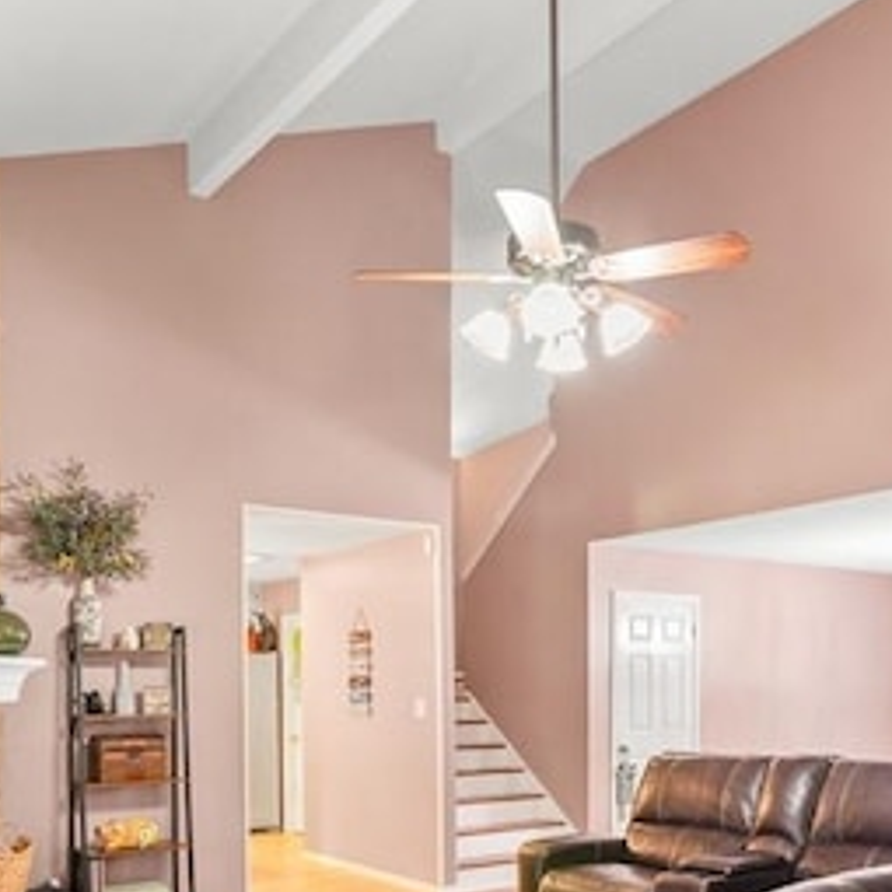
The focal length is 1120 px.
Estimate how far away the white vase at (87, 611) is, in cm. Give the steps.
Endpoints: (85, 577), (88, 647)
Actual size ~ 32.3 cm
Size in pixels = sqrt((88 - 85)**2 + (647 - 577)**2) = 70 px
Depth = focal length * actual size / size in pixels = 1120 * 32.3 / 70 = 516.8 cm
